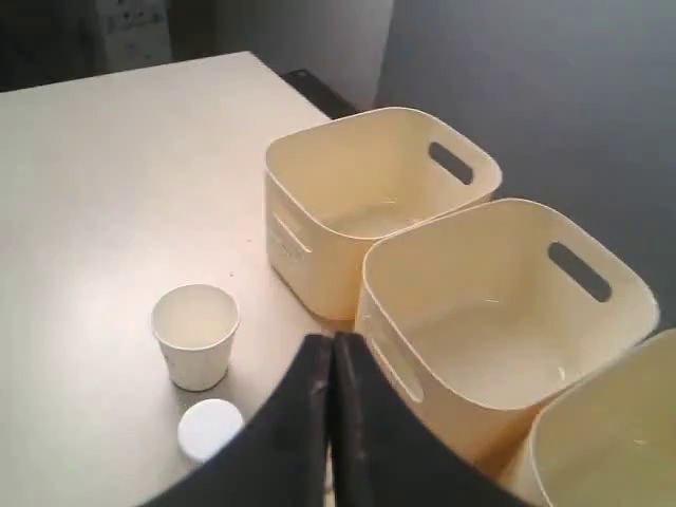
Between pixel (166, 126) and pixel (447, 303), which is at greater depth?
pixel (166, 126)
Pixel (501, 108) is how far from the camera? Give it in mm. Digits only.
890
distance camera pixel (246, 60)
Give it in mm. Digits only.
997
